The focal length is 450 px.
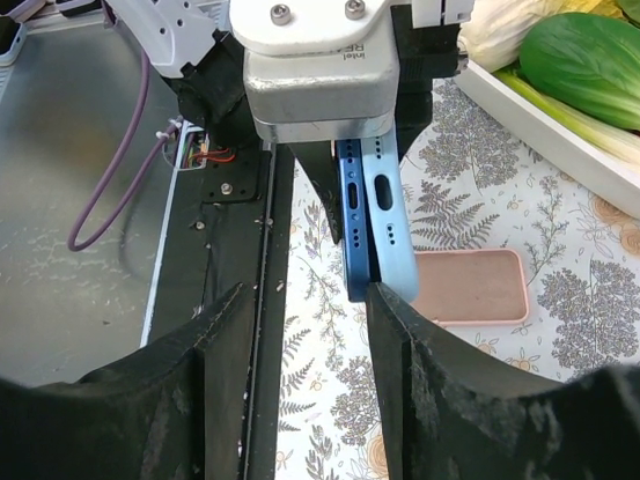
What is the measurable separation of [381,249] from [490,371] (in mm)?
74

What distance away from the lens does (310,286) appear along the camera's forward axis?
0.486m

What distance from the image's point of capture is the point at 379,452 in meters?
0.412

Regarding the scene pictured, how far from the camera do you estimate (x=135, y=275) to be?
53.0 cm

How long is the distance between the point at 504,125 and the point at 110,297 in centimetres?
49.0

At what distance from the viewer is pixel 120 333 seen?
50.5 cm

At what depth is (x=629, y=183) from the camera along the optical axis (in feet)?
1.255

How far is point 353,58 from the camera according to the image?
117 mm

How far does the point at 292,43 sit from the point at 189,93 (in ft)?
1.226

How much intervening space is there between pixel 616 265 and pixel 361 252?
0.392 meters

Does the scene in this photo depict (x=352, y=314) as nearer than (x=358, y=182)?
No

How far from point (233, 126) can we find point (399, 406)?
477 millimetres

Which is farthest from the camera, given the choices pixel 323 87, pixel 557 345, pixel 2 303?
pixel 2 303

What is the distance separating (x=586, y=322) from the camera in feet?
1.375

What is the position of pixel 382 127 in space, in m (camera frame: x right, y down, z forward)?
(0.018, -0.033, 0.132)

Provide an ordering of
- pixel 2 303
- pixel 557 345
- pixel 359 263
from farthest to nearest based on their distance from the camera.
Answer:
1. pixel 2 303
2. pixel 557 345
3. pixel 359 263

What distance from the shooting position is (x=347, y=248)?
0.493ft

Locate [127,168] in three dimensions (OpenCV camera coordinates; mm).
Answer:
(-257, -96, 599)

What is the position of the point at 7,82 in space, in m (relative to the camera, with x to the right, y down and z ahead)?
(-0.509, -0.256, 0.719)

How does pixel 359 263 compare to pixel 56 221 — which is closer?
pixel 359 263

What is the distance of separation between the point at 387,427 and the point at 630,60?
1.506ft

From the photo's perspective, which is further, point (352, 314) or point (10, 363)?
point (10, 363)

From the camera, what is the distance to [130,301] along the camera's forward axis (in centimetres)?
51.8
